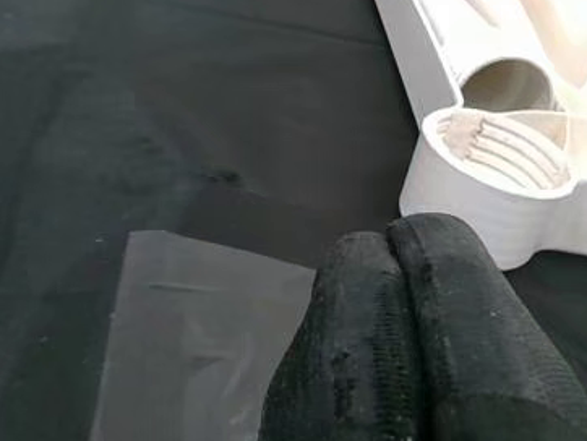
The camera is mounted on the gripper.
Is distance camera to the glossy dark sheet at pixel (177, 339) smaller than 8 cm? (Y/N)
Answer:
N
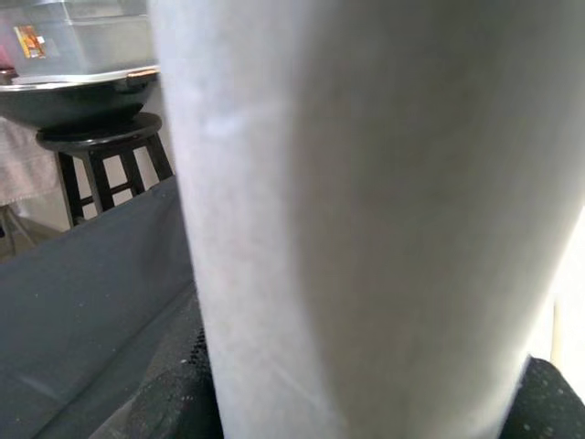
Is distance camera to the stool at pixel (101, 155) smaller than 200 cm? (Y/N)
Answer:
Y
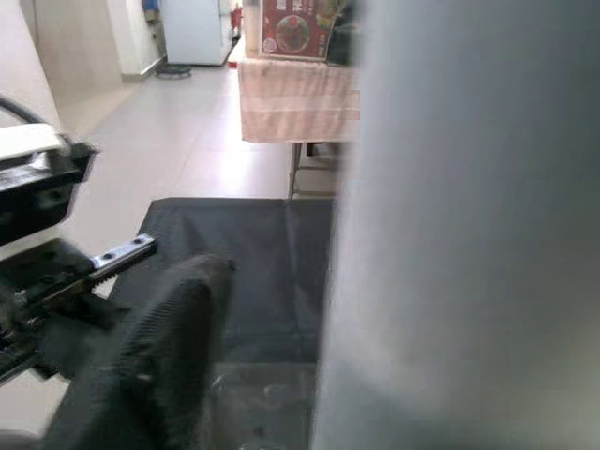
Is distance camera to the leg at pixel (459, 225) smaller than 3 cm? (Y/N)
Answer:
N
